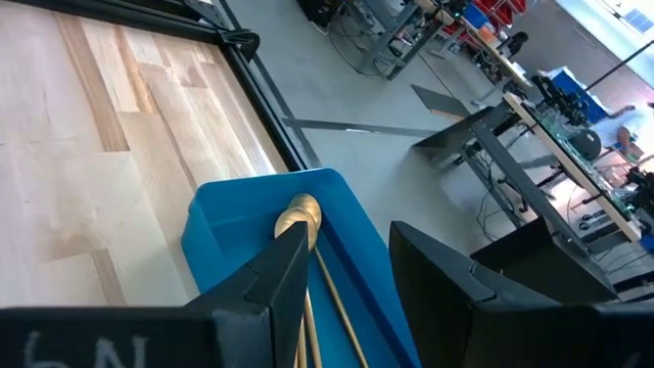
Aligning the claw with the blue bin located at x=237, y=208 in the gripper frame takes 98 millimeters left and 86 millimeters down.
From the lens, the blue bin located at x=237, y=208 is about 331 millimeters away.
